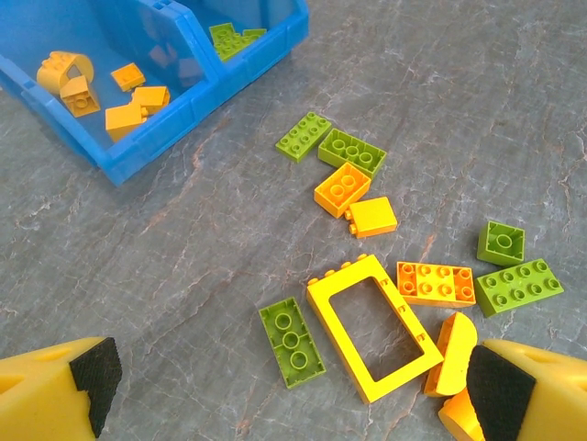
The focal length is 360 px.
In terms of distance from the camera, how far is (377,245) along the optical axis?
13.56 inches

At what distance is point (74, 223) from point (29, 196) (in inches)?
2.75

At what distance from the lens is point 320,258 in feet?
1.116

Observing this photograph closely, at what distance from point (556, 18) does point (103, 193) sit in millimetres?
638

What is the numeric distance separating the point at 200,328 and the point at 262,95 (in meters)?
0.288

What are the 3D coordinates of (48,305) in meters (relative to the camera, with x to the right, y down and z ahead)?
(-0.221, 0.077, 0.327)

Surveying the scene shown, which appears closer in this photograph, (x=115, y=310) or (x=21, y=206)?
(x=115, y=310)

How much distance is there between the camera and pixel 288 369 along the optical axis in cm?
27.6

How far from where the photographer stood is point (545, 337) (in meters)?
0.299

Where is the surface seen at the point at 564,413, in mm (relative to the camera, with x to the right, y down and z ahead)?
(48, 34, 63)

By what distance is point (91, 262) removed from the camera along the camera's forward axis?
346 mm

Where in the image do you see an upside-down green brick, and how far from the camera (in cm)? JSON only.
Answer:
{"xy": [292, 342], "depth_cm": 28.7}

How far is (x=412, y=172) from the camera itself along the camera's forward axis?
0.384m

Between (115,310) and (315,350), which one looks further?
(115,310)

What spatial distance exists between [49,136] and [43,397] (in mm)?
455

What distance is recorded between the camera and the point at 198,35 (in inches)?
14.20

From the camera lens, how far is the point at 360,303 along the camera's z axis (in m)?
0.318

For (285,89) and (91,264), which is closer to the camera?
(91,264)
